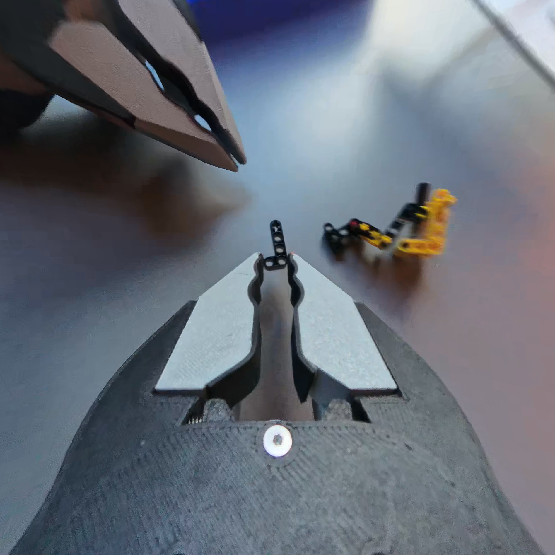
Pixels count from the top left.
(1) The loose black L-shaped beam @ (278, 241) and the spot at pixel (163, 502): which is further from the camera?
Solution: the loose black L-shaped beam @ (278, 241)
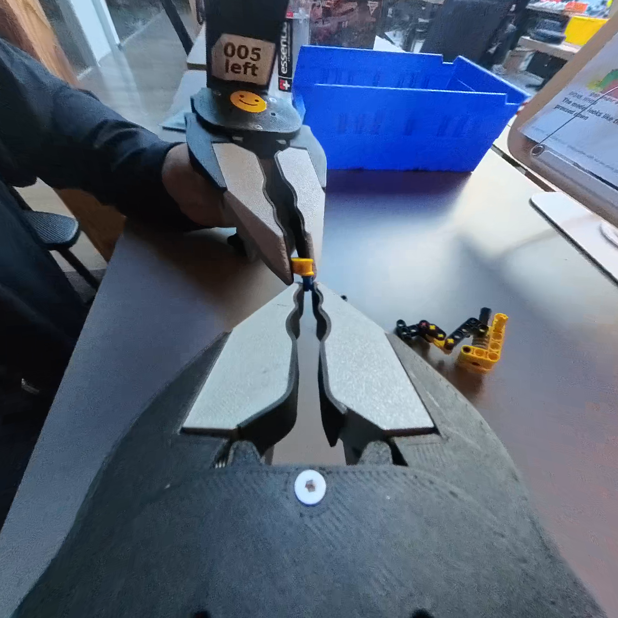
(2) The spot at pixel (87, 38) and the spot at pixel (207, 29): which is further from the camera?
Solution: the spot at pixel (87, 38)
